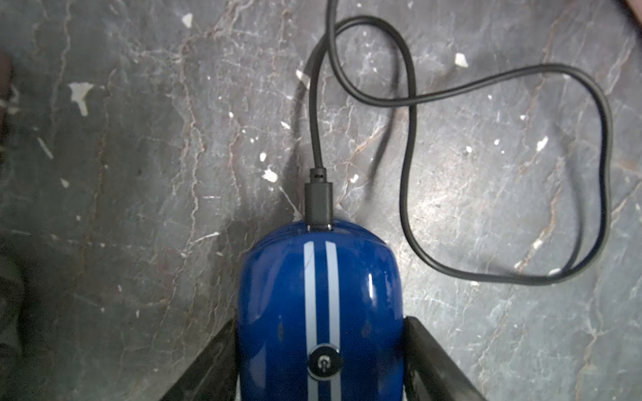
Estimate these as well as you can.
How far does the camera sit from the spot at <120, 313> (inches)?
4.0in
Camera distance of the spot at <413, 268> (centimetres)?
10.7cm
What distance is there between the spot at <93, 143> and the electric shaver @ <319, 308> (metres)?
0.097m
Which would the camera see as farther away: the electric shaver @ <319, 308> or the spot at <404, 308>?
The spot at <404, 308>
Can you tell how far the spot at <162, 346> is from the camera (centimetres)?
10.6cm
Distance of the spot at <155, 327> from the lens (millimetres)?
104mm
